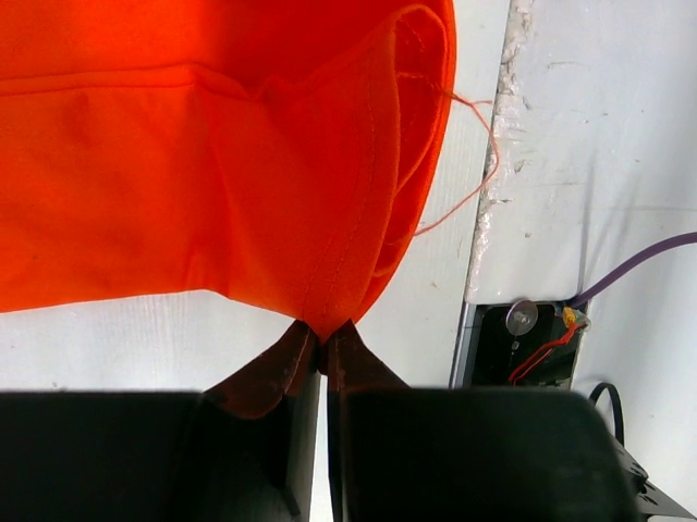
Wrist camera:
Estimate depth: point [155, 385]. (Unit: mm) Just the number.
267
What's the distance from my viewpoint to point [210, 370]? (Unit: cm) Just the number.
27.5
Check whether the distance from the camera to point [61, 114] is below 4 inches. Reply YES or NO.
NO.
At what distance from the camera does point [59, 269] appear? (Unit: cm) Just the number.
22.1
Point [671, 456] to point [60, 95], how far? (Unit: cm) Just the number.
64.2
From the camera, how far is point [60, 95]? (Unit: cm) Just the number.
19.6
